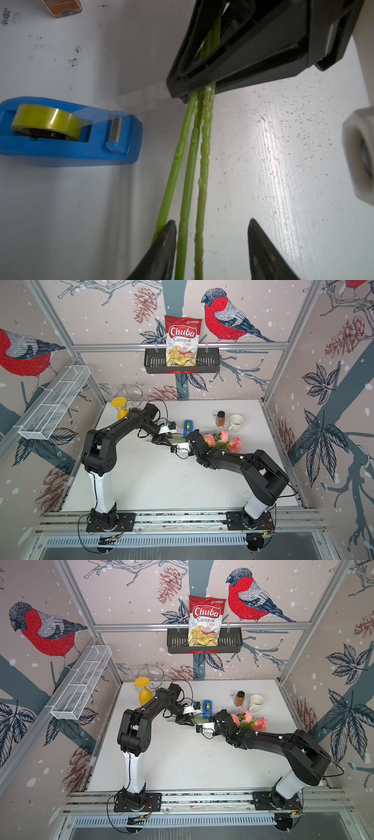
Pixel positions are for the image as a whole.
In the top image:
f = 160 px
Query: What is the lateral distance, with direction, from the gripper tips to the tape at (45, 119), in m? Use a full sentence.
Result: Seen from the wrist camera, the tape at (45, 119) is offset from the fingertips by 0.141 m to the left.
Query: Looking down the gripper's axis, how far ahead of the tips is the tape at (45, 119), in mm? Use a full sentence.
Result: The gripper's remaining advance to be level with the tape at (45, 119) is 64 mm.
